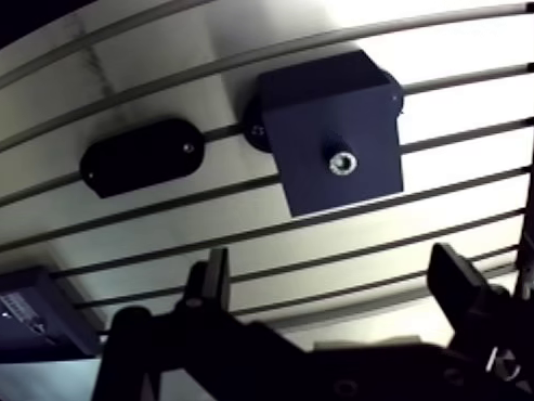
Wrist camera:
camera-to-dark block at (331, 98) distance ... 216 millimeters
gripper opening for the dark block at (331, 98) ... 74 millimeters
